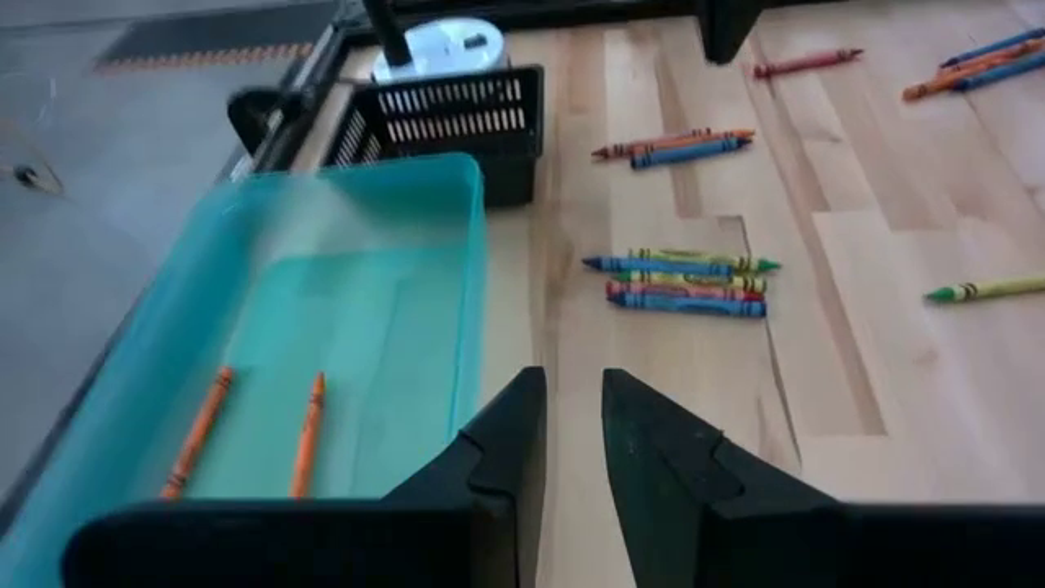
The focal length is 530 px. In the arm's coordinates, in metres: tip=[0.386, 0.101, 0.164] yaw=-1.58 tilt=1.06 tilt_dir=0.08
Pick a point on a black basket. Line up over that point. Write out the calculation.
Black basket: at (474, 115)
Spot straight below the gripper: (609, 580)
Error right in the picture ≈ -0.074 m
Error up in the picture ≈ 0.337 m
Picture right, in the arm's axes = (cos(yaw), sin(yaw)) = (cos(-1.58), sin(-1.58)) = (-0.009, -1.000)
Picture up, in the arm's axes = (-sin(yaw), cos(yaw)) = (1.000, -0.009)
Move = error right · picture right + error up · picture up = -0.074 · (-0.009, -1.000) + 0.337 · (1.000, -0.009) = (0.338, 0.071) m
Target = tip + move = (0.386, 0.101) + (0.338, 0.071) = (0.724, 0.172) m
Distance to move = √(0.338² + 0.071²) = 0.345 m
Lined up before moving (within 0.02 m)? 0.345 ≥ 0.02, so no
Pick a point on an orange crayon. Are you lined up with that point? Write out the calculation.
Orange crayon: at (222, 383)
Spot straight below the gripper: (609, 580)
Error right in the picture ≈ -0.223 m
Error up in the picture ≈ 0.112 m
Picture right, in the arm's axes = (cos(yaw), sin(yaw)) = (cos(-1.58), sin(-1.58)) = (-0.009, -1.000)
Picture up, in the arm's axes = (-sin(yaw), cos(yaw)) = (1.000, -0.009)
Move = error right · picture right + error up · picture up = -0.223 · (-0.009, -1.000) + 0.112 · (1.000, -0.009) = (0.114, 0.222) m
Target = tip + move = (0.386, 0.101) + (0.114, 0.222) = (0.500, 0.323) m
Distance to move = √(0.114² + 0.222²) = 0.250 m
Lined up (within 0.02 m)? 0.250 ≥ 0.02, so no
